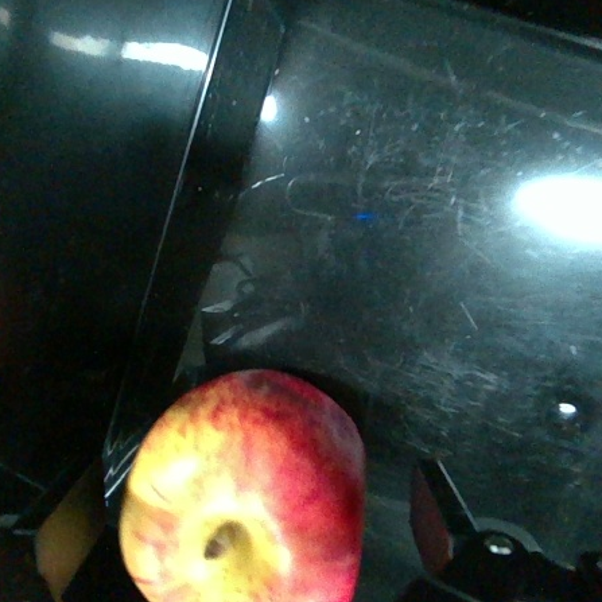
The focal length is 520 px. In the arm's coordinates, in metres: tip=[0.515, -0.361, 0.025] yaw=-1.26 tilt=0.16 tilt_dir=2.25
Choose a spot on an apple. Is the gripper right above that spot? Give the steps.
Apple: pixel (243, 513)
Where the gripper would land: (258, 493)
Offset right in the image ≈ 0.004 m
Offset up in the image ≈ 0.015 m (measured parallel to the ground, though from here the point appears below the landing spot)
Image right, in the arm's axes = (cos(yaw), sin(yaw)) = (cos(-1.26), sin(-1.26)) = (0.306, -0.952)
Image up, in the arm's axes = (-sin(yaw), cos(yaw)) = (0.952, 0.306)
Move = offset right × image right + offset up × image up = 0.004 × (0.306, -0.952) + 0.015 × (0.952, 0.306) = (0.016, 0.001) m
New position = tip + move = (0.515, -0.361) + (0.016, 0.001) = (0.531, -0.360) m
Distance to move = √(0.016² + 0.001²) = 0.016 m
Lined up (within 0.02 m)? 0.016 < 0.02, so yes
